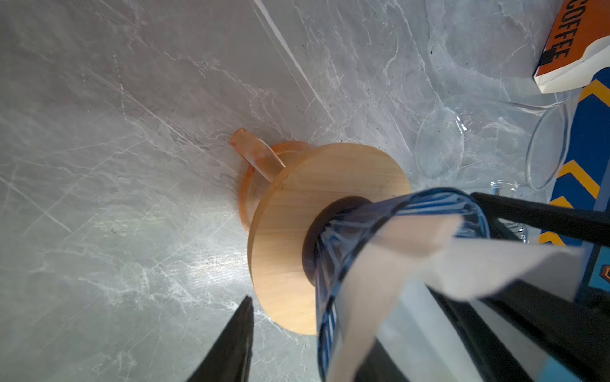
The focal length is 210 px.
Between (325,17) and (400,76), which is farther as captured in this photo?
(400,76)

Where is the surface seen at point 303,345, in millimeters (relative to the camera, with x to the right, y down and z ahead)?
(8, 191, 276)

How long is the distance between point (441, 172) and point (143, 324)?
397mm

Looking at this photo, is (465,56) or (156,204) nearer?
(156,204)

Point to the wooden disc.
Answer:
(296, 215)

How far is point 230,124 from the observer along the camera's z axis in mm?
187

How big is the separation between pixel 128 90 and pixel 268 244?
0.15 m

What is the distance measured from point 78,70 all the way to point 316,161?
0.17 m

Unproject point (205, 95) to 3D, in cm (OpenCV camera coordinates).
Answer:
(-7.5, -7.0, 17.5)

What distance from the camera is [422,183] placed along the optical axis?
0.30m

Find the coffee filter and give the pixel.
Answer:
(495, 264)

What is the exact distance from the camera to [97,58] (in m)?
0.14

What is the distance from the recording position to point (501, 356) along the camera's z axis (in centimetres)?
8.4

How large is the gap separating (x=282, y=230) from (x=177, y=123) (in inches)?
4.92

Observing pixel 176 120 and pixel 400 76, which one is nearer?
pixel 176 120

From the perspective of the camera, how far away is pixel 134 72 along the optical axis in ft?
0.51

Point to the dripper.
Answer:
[332,264]

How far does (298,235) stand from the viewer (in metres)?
0.12

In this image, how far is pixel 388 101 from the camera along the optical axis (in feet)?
0.82

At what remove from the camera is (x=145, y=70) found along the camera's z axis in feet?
0.51

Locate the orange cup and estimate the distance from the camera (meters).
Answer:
(254, 155), 0.131 meters
